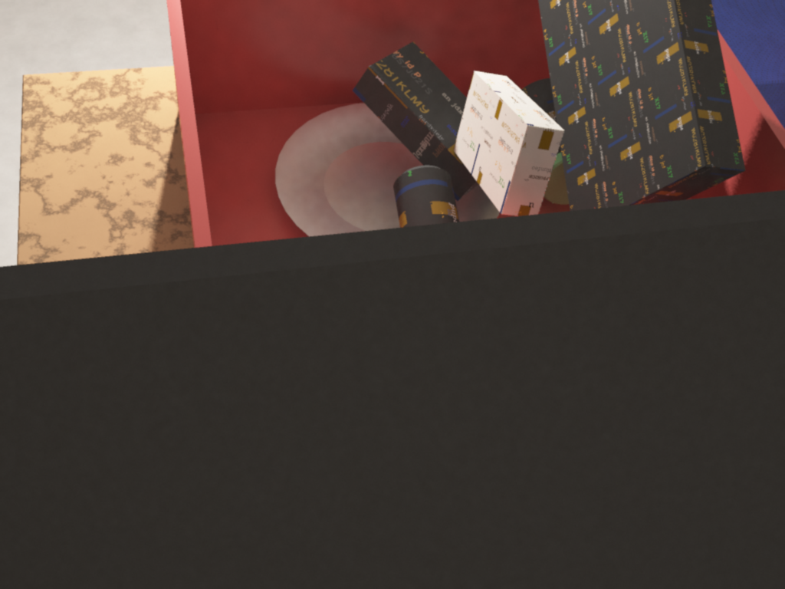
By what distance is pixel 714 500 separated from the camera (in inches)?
32.77

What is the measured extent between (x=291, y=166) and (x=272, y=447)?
1.799 feet

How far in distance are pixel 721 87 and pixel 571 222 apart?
45.9 cm

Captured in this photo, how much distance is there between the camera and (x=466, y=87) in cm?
120.4

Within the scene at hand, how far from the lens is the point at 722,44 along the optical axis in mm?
1050

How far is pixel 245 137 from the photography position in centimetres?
112.8

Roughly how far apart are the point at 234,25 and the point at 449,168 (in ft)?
0.953

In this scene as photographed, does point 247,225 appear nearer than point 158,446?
No

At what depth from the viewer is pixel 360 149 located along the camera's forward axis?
1128mm

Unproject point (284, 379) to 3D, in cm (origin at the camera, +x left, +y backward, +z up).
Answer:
(6.1, -53.6, -4.8)

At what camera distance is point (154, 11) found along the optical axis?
2.681 m

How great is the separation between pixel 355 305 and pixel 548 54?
2.120 ft

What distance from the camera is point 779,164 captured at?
3.155ft

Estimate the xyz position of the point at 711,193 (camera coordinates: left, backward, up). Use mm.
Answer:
(-367, -1092, 116)

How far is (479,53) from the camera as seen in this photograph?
116.5cm

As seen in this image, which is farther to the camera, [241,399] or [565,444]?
[565,444]
